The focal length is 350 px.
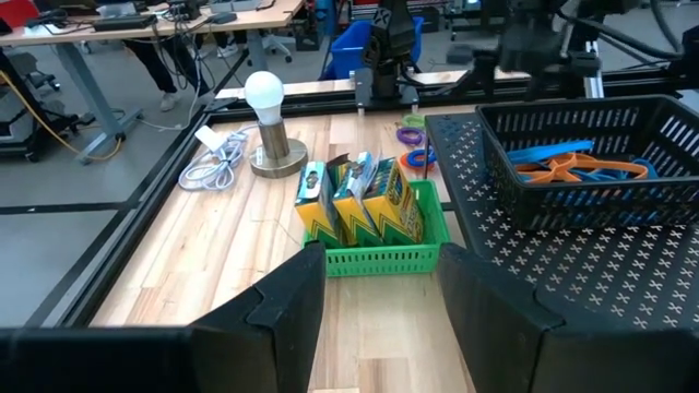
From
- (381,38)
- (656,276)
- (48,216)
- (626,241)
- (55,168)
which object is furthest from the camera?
(55,168)

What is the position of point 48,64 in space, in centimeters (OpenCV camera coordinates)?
(-260.0, -115.5, 299.2)

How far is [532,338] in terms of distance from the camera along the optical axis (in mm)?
61

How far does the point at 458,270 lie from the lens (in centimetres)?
9.0

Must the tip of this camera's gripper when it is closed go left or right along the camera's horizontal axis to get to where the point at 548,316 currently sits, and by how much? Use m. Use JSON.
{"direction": "right", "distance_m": 0.025}

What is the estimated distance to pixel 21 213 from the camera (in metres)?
1.96

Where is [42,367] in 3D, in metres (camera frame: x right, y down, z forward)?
(-0.031, 0.017, 0.035)

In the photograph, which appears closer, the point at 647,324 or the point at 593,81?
the point at 647,324

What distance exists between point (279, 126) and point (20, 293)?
1.72 meters

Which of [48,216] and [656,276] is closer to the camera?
[656,276]

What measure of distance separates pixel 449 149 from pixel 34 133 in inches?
118.30

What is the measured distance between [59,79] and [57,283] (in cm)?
246.7

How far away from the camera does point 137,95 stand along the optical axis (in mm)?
3162

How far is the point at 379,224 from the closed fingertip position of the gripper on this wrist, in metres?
0.27

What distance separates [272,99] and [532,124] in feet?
1.17

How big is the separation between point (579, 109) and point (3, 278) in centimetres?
223.6

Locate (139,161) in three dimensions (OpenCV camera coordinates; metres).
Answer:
(-1.383, -0.252, 2.276)

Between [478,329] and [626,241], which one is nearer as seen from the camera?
[478,329]

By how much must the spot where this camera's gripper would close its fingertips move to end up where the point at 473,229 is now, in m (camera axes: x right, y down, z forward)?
(0.080, 0.003, 0.153)

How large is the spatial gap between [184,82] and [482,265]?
11.399 feet

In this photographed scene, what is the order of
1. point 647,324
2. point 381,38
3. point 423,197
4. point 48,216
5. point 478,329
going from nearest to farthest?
point 478,329 < point 647,324 < point 423,197 < point 381,38 < point 48,216

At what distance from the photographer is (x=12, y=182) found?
7.209 feet

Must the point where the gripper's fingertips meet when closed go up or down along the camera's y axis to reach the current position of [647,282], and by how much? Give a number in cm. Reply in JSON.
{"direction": "down", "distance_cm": 3.2}

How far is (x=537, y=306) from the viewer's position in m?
0.07

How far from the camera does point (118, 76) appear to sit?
140.12 inches

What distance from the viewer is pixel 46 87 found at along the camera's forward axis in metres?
2.85

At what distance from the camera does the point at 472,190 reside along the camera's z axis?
0.30 m
